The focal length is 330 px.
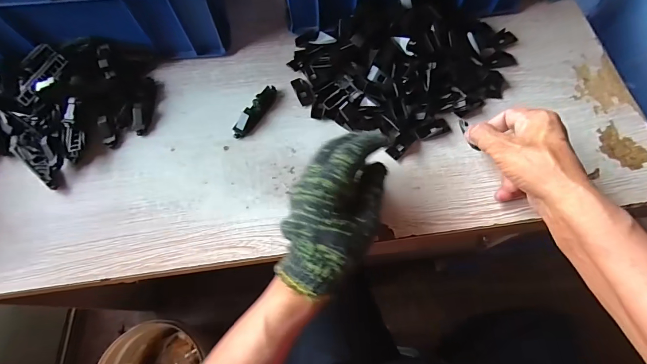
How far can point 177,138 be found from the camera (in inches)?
16.39

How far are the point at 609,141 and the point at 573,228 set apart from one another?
193mm

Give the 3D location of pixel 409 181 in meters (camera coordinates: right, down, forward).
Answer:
(0.100, 0.000, 0.386)

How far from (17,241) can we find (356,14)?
1.584 ft

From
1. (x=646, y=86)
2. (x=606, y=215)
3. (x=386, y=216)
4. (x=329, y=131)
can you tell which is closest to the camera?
(x=606, y=215)

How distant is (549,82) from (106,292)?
1205mm

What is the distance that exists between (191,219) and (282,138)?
5.61 inches

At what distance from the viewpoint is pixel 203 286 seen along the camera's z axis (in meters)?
1.292

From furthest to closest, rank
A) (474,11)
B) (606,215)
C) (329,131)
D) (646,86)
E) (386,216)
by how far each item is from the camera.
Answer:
(646,86), (474,11), (329,131), (386,216), (606,215)

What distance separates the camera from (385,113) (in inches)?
15.62

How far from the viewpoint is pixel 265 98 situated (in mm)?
424

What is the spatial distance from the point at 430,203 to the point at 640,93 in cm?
70.2

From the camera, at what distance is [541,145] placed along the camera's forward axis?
0.306 metres

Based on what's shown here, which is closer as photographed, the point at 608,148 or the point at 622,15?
the point at 608,148

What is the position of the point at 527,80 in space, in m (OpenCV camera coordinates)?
(0.263, -0.131, 0.428)

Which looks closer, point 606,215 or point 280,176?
point 606,215

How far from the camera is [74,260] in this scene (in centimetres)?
35.5

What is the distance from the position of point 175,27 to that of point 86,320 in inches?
39.12

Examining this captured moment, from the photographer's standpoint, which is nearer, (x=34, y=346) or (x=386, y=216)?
(x=386, y=216)

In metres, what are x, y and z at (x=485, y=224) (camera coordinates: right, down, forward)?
(0.178, 0.047, 0.364)

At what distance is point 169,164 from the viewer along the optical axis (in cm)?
40.1

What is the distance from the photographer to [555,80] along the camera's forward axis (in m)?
0.426

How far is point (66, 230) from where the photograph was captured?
37.5cm
